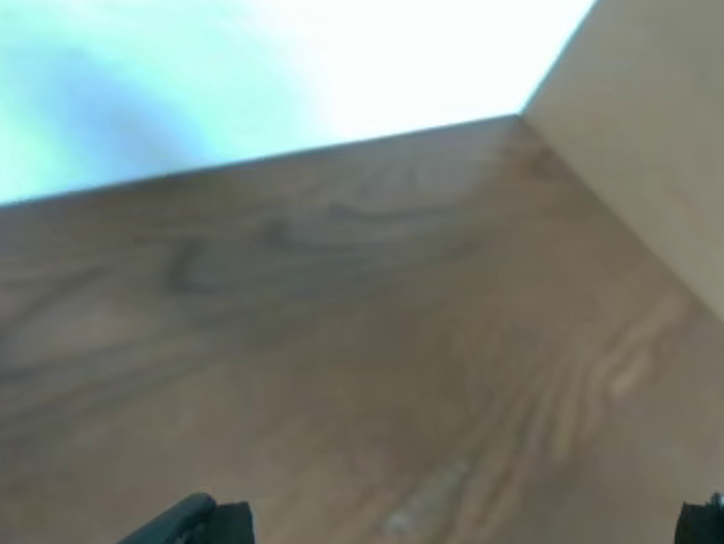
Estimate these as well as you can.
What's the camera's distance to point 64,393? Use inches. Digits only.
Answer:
15.4
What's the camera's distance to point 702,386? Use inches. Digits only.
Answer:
25.6
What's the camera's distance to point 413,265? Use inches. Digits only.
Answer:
23.1
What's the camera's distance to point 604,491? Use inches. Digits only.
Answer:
19.6
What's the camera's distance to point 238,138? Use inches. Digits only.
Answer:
21.9
